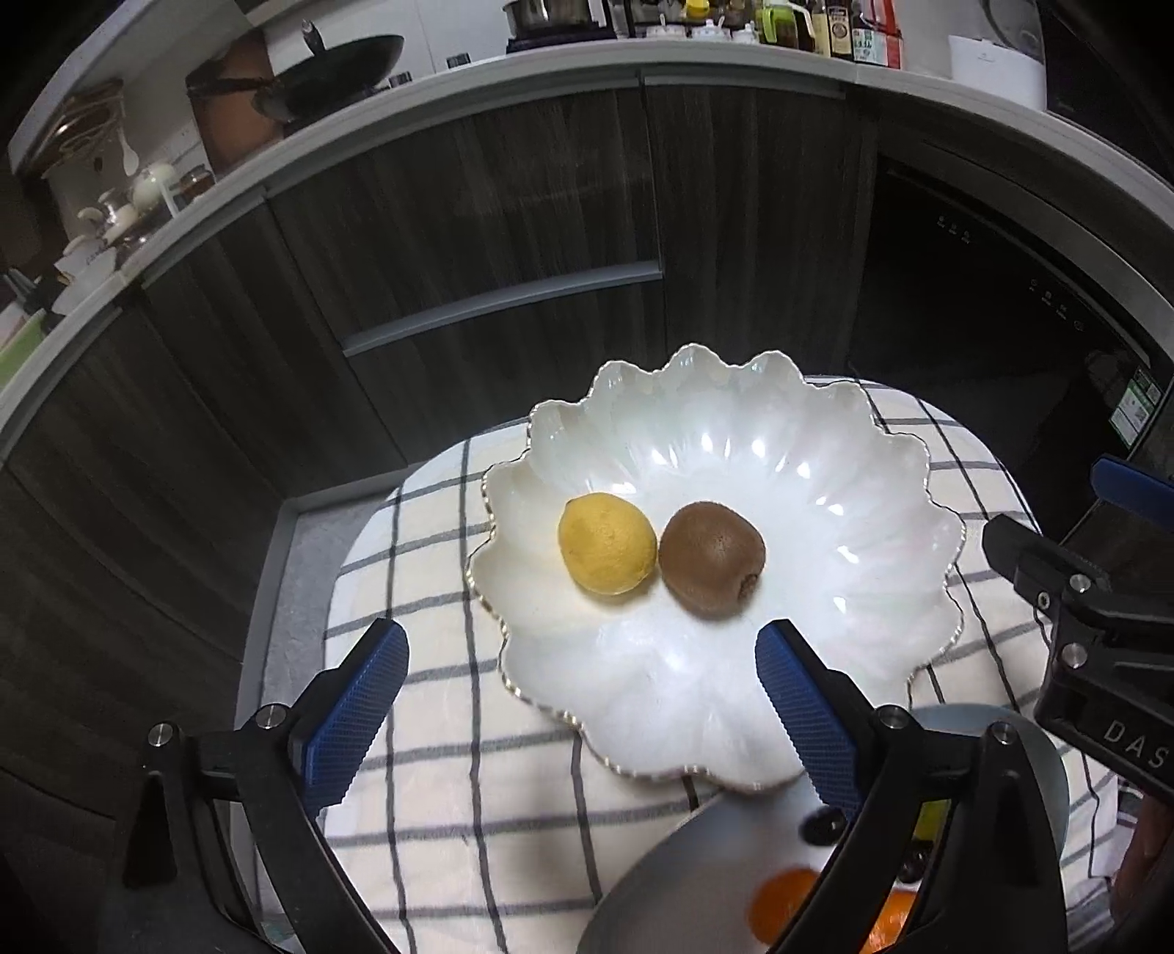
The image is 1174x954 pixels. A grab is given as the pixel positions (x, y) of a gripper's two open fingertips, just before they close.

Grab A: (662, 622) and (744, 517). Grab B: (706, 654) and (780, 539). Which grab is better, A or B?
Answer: A

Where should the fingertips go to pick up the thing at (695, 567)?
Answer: [[642, 553], [777, 581]]

